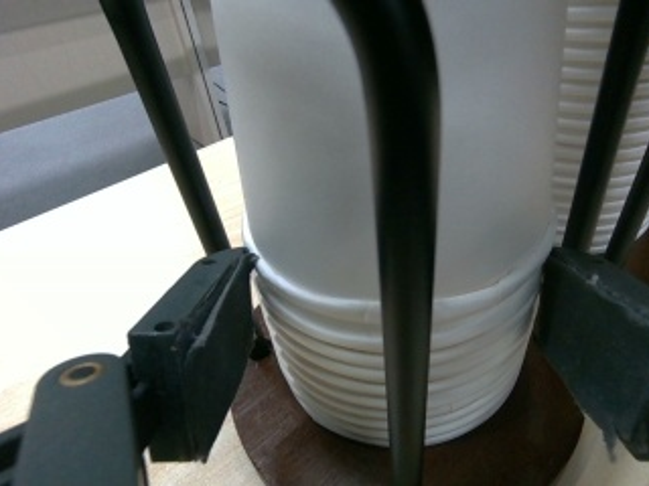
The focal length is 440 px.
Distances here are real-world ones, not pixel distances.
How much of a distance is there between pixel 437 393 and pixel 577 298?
1.38 inches

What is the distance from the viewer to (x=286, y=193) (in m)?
0.07

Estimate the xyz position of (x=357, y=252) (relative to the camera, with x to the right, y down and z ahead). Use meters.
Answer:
(0.005, 0.001, 0.067)

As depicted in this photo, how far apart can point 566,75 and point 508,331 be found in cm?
8.2

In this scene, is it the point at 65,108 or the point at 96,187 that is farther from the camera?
the point at 96,187

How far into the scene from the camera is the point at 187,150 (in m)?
0.10

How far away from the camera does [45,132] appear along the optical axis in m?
2.06

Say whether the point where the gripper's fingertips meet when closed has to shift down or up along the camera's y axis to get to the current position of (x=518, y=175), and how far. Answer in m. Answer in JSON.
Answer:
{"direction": "up", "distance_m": 0.018}

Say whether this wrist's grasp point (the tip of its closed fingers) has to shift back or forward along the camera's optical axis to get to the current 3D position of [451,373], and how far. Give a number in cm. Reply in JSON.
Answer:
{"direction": "back", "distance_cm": 2.3}

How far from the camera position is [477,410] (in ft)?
0.35

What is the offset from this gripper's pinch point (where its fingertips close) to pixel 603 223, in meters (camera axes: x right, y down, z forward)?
(0.077, -0.014, 0.031)

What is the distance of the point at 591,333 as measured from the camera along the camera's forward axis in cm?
7.3

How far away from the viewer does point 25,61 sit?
1201mm

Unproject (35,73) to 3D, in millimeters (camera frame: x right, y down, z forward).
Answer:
(-759, -448, 1224)

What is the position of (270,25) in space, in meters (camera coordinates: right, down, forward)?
(-0.006, -0.026, 0.053)

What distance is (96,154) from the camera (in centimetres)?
181.7

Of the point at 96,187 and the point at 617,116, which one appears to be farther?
the point at 96,187

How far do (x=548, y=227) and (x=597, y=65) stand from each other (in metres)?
0.07

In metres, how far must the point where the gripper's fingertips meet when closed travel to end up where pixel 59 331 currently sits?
0.14

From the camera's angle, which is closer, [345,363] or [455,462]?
[345,363]

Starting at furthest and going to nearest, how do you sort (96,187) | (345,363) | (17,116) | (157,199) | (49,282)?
(96,187)
(17,116)
(157,199)
(49,282)
(345,363)

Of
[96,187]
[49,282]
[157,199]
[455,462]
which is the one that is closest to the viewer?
[455,462]

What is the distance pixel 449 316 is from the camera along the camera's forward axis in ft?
0.25

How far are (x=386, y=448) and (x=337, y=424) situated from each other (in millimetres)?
14

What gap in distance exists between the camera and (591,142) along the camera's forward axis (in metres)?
0.09

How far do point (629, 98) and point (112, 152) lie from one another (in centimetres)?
197.6

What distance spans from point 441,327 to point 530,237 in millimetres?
23
